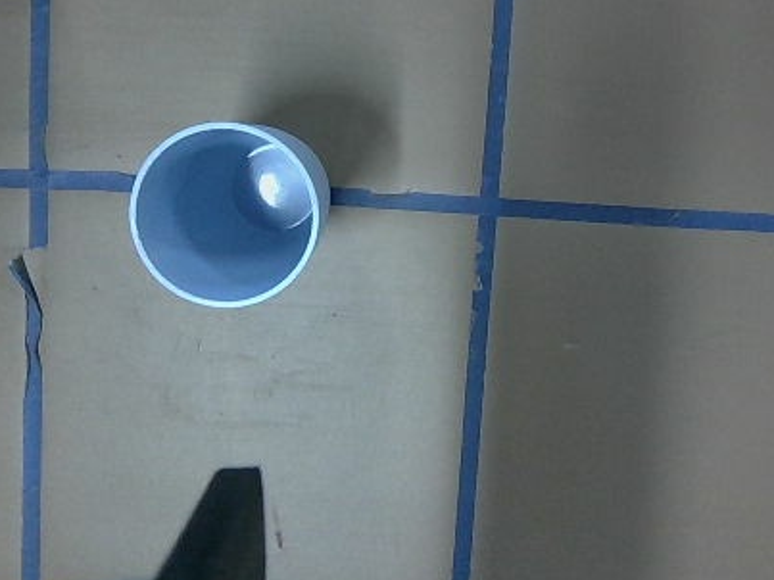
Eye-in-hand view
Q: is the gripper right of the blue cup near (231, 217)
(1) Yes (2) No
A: (1)
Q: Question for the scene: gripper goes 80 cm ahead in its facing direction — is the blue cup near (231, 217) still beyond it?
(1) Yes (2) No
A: (2)
